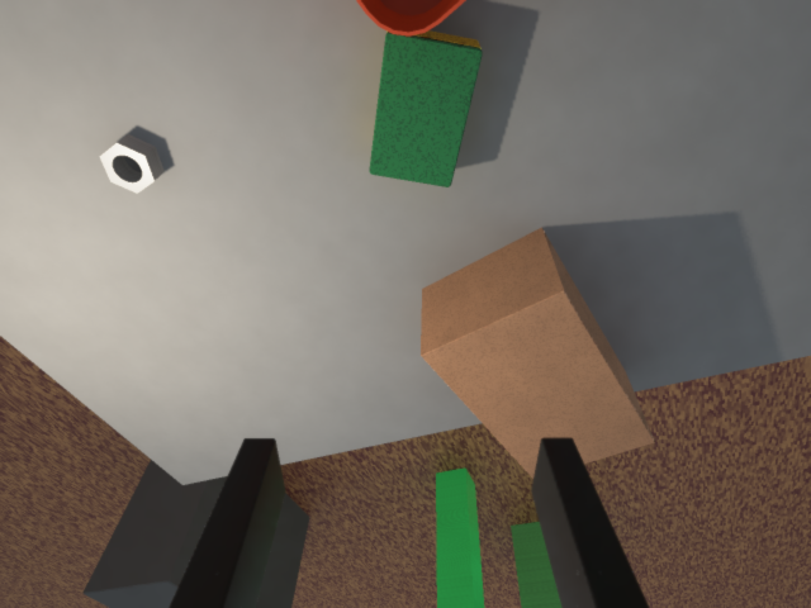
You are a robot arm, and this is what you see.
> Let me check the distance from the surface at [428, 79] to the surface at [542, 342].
224 millimetres.
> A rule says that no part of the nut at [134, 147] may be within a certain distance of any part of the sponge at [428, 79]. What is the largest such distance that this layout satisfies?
186 millimetres.
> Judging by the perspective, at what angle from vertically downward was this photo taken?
39°.
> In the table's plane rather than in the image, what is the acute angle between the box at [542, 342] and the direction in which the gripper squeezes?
56°.
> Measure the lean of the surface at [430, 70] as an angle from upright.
90°.
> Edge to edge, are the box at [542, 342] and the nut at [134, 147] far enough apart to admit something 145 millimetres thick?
Yes.
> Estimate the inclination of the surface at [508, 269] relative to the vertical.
0°.
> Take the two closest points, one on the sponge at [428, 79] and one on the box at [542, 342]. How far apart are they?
94 millimetres.
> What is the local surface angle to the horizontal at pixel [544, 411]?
0°.
